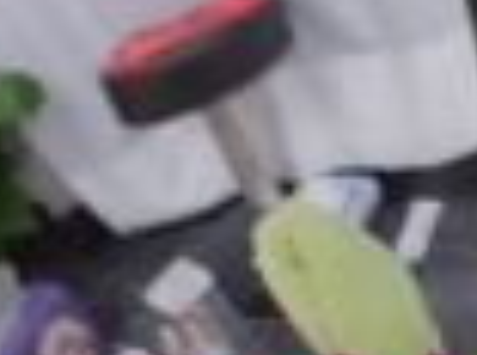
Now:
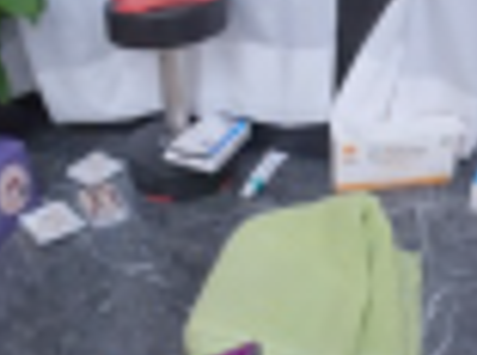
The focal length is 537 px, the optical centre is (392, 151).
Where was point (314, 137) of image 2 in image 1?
[476, 169]
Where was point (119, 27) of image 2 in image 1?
[124, 98]
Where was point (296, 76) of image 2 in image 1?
[425, 88]
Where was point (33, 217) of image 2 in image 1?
out of view
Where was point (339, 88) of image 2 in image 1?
out of view
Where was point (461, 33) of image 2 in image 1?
out of view
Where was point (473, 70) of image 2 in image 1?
out of view
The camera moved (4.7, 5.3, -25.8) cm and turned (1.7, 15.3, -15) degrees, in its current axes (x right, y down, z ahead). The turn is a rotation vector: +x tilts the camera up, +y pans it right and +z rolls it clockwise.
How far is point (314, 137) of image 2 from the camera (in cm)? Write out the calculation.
Same point in image 1: (476, 169)
Lens distortion: small
With the camera's turn undone = (476, 169) rotated by (-1.7, -15.3, 15) degrees = (324, 187)
Parallax in y = 187 - 137 = 50 px
Pixels from centre = 187 - 151 = 36 px
Depth = (focal length * move down - pixels from centre * move ahead) / parallax = (537 * 5.3 - 36 * (-25.8)) / 50 = (2846.1 - (-928.8)) / 50 = 3774.9 / 50 = 75.5 cm
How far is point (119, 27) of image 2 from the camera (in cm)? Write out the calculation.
Same point in image 1: (124, 98)
Lens distortion: too large to triangulate
Depth by eye: about 55.4 cm
